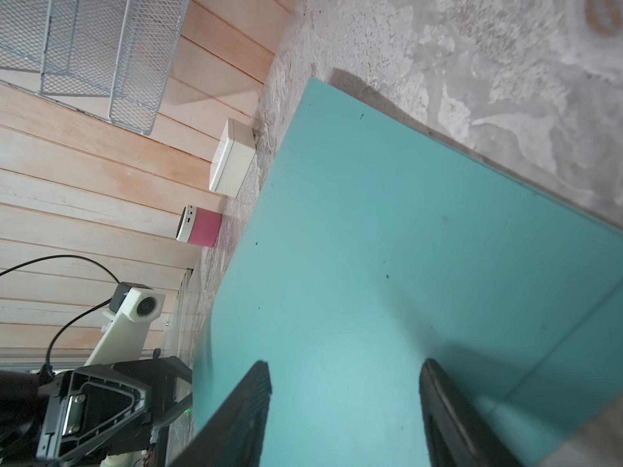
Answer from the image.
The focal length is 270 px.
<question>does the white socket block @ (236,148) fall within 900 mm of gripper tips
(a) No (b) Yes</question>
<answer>(b) Yes</answer>
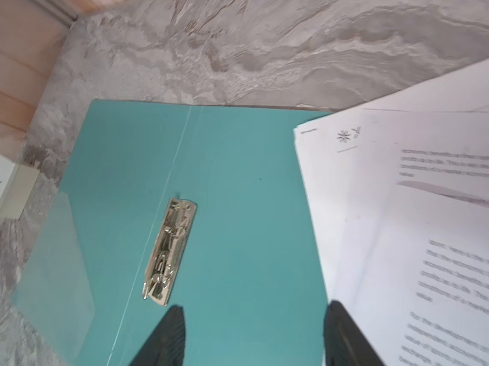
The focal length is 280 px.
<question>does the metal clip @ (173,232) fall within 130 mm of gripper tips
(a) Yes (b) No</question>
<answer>(b) No</answer>
